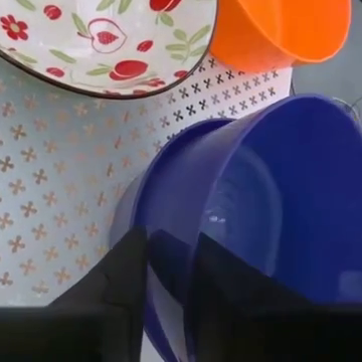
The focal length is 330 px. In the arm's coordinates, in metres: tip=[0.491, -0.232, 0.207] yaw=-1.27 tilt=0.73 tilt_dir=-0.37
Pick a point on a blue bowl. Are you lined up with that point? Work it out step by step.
Blue bowl: pixel (287, 201)
Going straight down, the gripper lands at: (96, 242)
Offset right in the image ≈ 0.075 m
Offset up in the image ≈ 0.019 m
Image right, in the arm's axes = (cos(yaw), sin(yaw)) = (cos(-1.27), sin(-1.27)) = (0.296, -0.955)
Image up, in the arm's axes = (-sin(yaw), cos(yaw)) = (0.955, 0.296)
Move = offset right × image right + offset up × image up = 0.075 × (0.296, -0.955) + 0.019 × (0.955, 0.296) = (0.040, -0.066) m
Target = tip + move = (0.491, -0.232) + (0.040, -0.066) = (0.531, -0.298) m
Distance to move = √(0.040² + (-0.066)²) = 0.077 m
Lined up (within 0.02 m)? 0.077 ≥ 0.02, so no
